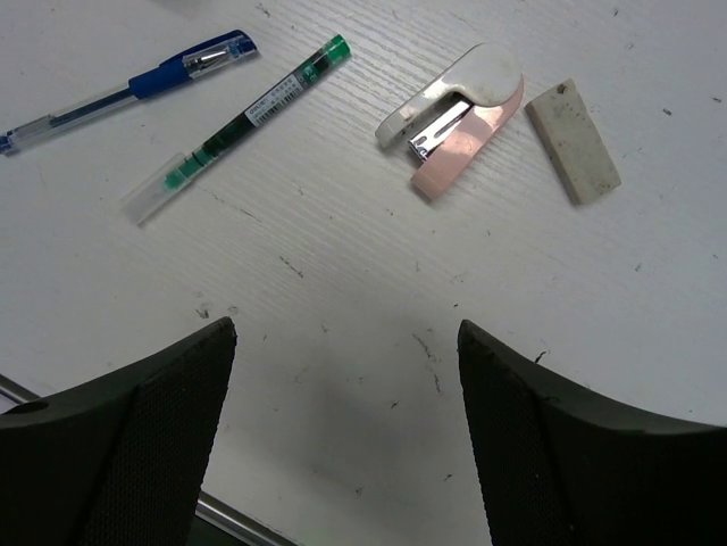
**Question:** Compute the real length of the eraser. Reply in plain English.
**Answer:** Around 5.4 cm, longest side.

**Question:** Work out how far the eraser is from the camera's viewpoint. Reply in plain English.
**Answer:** That's 20.1 cm.

